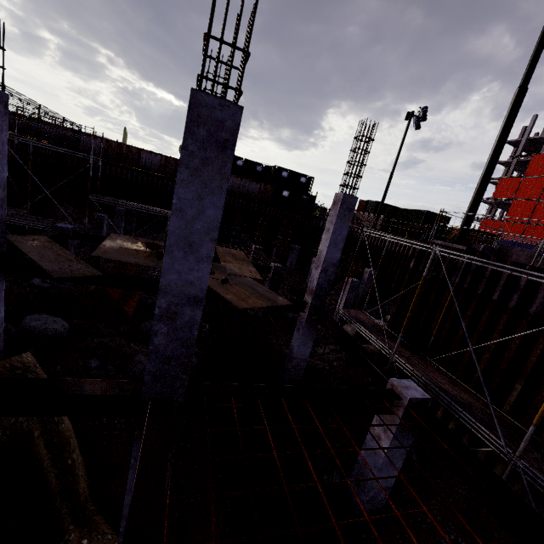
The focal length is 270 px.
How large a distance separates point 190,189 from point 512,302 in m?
9.44

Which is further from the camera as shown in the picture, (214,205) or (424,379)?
(424,379)

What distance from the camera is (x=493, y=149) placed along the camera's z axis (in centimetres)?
988

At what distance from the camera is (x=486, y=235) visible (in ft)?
60.5

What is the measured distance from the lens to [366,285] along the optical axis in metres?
22.9

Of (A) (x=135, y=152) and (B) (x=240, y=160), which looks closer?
(A) (x=135, y=152)

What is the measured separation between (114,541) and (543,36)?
59.4 ft

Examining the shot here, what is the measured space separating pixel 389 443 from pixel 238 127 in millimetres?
6630

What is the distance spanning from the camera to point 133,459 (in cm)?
419

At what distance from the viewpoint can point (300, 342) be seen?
10.5 meters

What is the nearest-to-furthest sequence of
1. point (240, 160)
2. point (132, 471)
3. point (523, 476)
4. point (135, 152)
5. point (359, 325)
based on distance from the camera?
point (132, 471) < point (523, 476) < point (359, 325) < point (135, 152) < point (240, 160)

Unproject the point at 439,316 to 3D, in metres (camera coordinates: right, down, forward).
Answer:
(6.18, 1.64, 10.01)

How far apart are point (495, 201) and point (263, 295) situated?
216ft

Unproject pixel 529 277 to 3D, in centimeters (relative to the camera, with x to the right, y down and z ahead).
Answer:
(596, 13, 630)

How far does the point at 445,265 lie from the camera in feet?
33.1

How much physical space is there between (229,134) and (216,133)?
0.52 ft

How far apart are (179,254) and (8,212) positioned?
17136mm

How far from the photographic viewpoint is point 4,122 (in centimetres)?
674

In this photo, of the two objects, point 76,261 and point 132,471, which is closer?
point 132,471

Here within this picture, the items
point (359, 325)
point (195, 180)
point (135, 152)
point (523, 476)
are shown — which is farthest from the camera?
point (135, 152)

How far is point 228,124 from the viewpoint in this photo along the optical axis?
320cm

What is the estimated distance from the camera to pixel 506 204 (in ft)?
178

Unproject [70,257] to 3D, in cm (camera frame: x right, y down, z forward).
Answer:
(-640, -44, 862)
